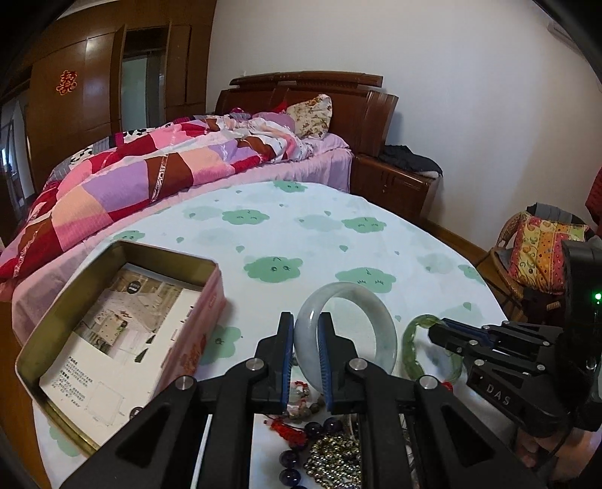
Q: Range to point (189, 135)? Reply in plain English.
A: Around 95.4 centimetres.
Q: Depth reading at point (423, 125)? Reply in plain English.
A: 126.2 centimetres or so.
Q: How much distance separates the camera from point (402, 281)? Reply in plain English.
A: Depth: 25.9 centimetres.
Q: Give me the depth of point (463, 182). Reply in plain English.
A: Around 126.4 centimetres.
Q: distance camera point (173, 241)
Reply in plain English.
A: Looks like 28.1 centimetres.
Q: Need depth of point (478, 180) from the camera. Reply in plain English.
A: It's about 117.9 centimetres away.
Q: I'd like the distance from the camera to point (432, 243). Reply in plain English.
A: 32.6 centimetres.
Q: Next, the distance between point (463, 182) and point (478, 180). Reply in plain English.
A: About 12.3 centimetres.
